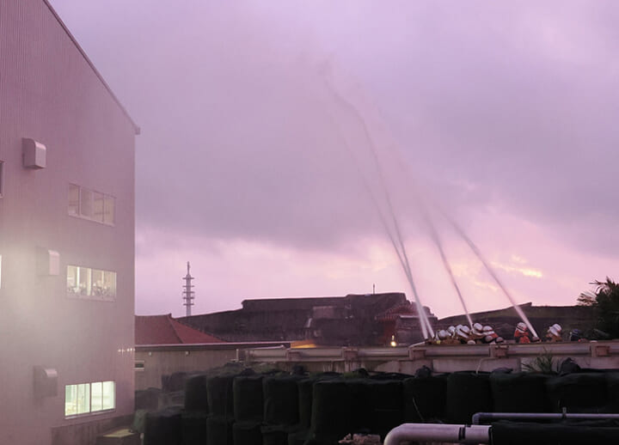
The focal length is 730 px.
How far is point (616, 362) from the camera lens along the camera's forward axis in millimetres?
19641

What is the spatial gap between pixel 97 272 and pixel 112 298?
1.61m

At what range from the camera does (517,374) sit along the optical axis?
1722 centimetres

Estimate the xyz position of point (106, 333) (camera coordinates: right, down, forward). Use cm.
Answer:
(-1004, 550, 3584)

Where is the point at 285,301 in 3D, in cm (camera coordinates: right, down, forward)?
(-223, 749, 6838)

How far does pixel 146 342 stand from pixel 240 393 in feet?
115

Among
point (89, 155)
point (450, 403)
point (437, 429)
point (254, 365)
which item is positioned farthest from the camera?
point (89, 155)

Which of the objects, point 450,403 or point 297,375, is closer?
point 450,403

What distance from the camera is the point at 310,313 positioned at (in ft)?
217

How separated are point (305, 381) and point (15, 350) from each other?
1462 cm

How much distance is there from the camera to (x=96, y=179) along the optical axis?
36.3 meters

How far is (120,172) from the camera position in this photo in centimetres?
3862

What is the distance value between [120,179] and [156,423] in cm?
1619

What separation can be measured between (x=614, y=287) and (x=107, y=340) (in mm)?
23465

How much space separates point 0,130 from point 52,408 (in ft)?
39.6

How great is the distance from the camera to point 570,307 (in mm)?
42562

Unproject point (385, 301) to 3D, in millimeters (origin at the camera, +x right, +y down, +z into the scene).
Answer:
(6642, 6867, 63344)

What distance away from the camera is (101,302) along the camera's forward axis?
3575 centimetres

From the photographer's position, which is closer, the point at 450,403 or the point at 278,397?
the point at 450,403

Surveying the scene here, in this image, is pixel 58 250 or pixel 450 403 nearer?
pixel 450 403

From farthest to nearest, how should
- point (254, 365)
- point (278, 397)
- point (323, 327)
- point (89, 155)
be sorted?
point (323, 327) > point (89, 155) > point (254, 365) > point (278, 397)

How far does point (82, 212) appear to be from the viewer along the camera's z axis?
35.2 metres

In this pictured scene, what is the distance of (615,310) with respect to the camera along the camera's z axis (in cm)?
2481
